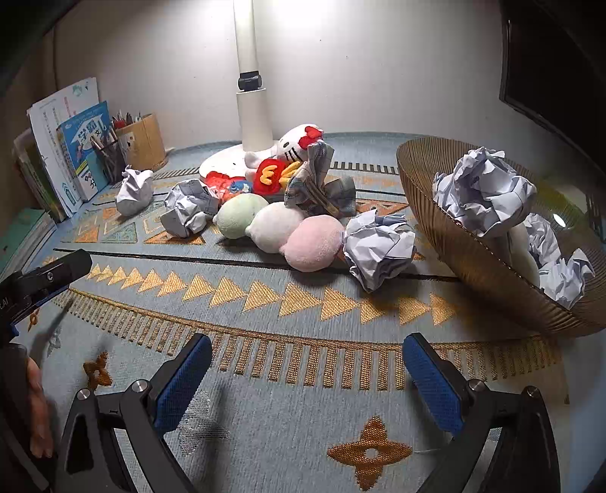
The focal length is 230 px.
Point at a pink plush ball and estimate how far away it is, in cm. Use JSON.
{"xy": [312, 247], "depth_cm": 16.5}
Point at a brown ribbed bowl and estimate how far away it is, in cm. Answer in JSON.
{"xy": [421, 158], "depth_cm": 21.0}
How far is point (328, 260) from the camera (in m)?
0.163
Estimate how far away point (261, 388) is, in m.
0.119
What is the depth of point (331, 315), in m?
0.151
